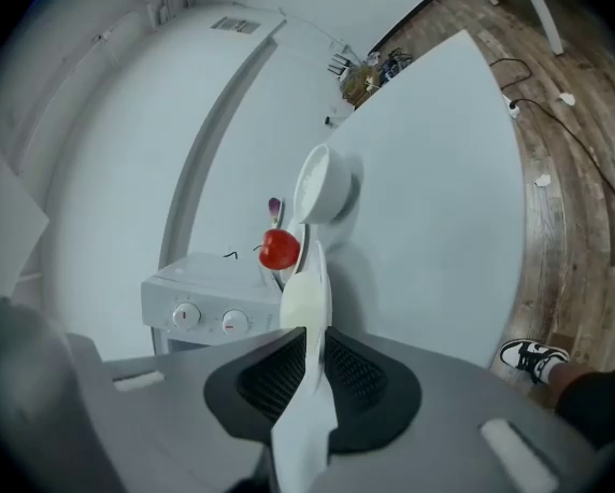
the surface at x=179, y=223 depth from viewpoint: 1.129 m.
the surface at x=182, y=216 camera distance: 1.142 m.
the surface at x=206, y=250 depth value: 1.223 m.
